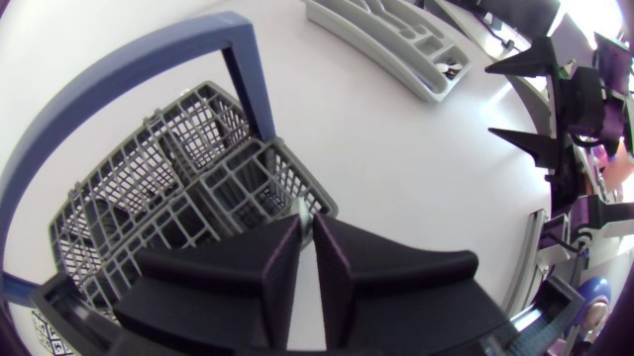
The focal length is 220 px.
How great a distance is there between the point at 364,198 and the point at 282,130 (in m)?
0.136

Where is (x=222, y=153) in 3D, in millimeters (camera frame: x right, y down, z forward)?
(-54, -5, 136)

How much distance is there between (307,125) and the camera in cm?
30.1

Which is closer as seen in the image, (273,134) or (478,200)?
(273,134)

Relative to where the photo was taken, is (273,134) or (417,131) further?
(417,131)

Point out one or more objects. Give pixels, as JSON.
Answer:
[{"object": "thin utensil", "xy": [300, 209]}]

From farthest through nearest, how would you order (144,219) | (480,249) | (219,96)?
(480,249) > (219,96) > (144,219)

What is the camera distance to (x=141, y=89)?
0.306m

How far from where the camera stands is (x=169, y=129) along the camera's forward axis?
14.3 cm

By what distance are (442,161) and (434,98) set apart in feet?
0.342

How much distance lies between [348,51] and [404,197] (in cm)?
28.7

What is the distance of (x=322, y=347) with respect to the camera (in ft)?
0.588

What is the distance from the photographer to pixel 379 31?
39.2 centimetres

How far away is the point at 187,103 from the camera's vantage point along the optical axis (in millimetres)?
159

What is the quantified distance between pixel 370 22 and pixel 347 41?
7.7cm

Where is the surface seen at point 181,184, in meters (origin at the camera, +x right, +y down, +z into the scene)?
(-0.079, 0.015, 0.125)

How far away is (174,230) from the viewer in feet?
0.373

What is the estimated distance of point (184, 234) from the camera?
112 millimetres
